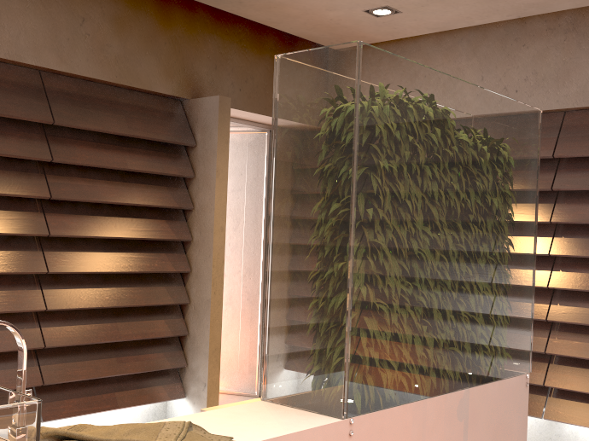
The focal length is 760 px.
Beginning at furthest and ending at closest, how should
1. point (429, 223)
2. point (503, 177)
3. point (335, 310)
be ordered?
point (503, 177)
point (429, 223)
point (335, 310)

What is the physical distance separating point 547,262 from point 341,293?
2.52 meters

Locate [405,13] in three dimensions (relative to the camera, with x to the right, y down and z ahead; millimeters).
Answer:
(637, -1191, 4427)

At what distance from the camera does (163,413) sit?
4.59 m

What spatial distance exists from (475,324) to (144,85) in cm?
234

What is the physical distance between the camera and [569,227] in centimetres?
448

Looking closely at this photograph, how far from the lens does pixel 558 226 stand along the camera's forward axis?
4529 millimetres

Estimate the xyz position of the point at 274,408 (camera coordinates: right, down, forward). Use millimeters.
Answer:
(-67, 625, 2506)

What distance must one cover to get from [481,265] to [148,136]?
206 centimetres

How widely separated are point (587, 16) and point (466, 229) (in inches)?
84.8

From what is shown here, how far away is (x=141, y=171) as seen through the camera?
4.22 meters

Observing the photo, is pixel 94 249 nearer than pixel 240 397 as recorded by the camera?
Yes

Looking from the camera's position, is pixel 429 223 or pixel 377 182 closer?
pixel 377 182

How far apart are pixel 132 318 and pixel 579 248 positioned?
8.40ft

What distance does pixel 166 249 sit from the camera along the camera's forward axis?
4453mm

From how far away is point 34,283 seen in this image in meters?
3.77

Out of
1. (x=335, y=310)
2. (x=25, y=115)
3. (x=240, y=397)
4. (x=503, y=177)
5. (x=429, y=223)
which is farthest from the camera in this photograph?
(x=240, y=397)

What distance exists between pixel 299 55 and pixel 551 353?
106 inches

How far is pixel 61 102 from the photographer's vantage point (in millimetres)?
3884

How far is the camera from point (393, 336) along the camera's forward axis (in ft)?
8.53

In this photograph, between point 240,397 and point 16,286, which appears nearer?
point 16,286

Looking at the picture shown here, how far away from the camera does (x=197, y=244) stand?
4.50m

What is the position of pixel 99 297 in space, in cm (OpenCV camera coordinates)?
(-105, 42, 403)
